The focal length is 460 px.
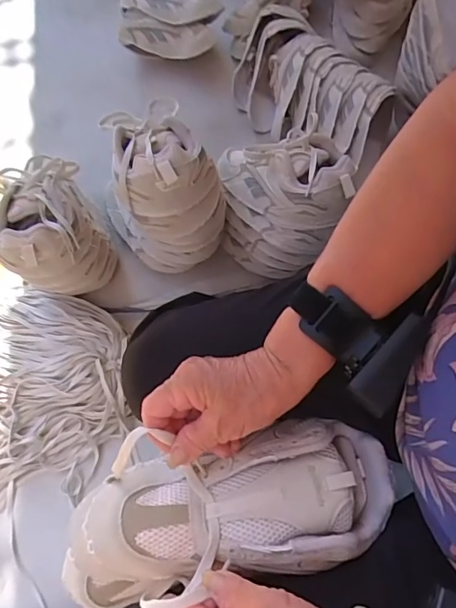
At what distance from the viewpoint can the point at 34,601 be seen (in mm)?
653

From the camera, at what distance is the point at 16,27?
107.6cm

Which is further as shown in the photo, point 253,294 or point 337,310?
point 253,294

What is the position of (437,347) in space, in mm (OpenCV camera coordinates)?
(141, 29, 309)

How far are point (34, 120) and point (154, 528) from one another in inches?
36.86

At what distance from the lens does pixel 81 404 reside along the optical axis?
28.06 inches

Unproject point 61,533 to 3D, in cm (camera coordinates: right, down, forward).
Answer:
(-24.7, 34.1, 68.5)

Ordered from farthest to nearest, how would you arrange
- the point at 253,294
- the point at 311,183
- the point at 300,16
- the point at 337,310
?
the point at 300,16 → the point at 311,183 → the point at 253,294 → the point at 337,310

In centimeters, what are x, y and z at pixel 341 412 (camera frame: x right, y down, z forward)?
(9.3, 8.8, 37.5)

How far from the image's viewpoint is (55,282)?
66.8 cm

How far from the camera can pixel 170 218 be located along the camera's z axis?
0.608m

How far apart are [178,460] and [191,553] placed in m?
0.067

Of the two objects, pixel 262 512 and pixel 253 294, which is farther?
pixel 253 294

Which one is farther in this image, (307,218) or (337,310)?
(307,218)

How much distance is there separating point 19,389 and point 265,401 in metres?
0.555

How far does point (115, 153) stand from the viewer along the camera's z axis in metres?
0.584

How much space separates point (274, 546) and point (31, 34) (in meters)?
1.219

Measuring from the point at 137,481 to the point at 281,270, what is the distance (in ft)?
1.547

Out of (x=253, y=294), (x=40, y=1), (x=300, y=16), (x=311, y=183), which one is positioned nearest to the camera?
(x=253, y=294)

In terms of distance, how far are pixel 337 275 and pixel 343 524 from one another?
0.186 m

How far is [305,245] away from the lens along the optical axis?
66.5 centimetres

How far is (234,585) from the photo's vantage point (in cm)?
29.0

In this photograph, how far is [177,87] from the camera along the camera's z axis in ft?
3.303
